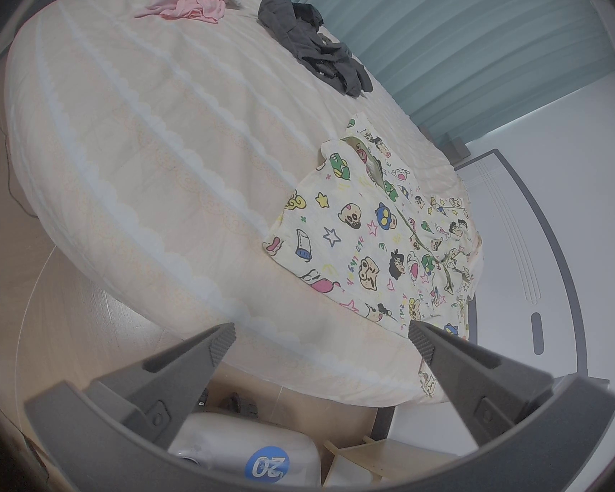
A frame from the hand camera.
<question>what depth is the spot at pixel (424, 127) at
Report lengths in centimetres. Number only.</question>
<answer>122.8</answer>
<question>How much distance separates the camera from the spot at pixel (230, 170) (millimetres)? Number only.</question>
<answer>171</answer>
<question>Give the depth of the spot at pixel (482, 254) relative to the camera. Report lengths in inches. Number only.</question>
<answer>21.3</answer>
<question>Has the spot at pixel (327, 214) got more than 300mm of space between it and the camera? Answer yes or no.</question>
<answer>no</answer>
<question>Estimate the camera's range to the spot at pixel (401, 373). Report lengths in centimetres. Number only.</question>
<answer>23.9</answer>
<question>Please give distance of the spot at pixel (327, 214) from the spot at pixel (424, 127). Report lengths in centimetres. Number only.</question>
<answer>170.1</answer>
